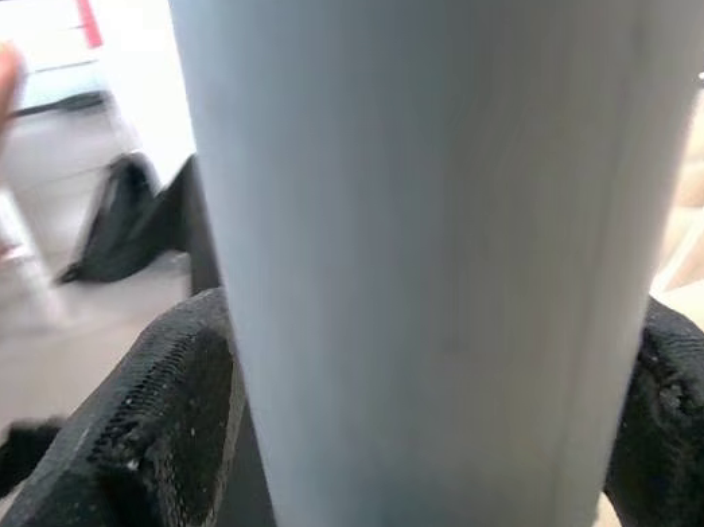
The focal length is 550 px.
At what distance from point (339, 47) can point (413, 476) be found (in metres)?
0.045

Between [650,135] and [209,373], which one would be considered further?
[209,373]

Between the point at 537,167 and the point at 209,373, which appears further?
the point at 209,373

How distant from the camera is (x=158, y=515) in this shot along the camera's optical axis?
0.209ft

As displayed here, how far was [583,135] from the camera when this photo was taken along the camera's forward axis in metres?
0.049

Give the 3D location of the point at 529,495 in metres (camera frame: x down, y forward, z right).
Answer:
(0.027, 0.064, 0.021)

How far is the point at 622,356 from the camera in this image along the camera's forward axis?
62mm

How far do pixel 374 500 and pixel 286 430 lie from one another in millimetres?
13

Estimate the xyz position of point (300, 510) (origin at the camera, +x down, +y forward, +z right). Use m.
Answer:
(0.031, 0.071, -0.007)

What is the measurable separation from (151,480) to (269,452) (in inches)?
0.57

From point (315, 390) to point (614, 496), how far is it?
1.86 inches

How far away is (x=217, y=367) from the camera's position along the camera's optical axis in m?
0.078

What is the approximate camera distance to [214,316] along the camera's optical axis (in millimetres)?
80

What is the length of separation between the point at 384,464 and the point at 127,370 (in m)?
0.034

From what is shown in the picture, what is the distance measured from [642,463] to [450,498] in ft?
0.088

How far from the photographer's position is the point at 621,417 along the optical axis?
7.1 centimetres

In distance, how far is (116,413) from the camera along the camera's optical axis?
0.064m

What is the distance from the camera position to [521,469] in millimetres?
62

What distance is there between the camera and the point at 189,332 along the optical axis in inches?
2.98

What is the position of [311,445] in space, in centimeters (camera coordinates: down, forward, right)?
(2.1, 6.4, -0.5)
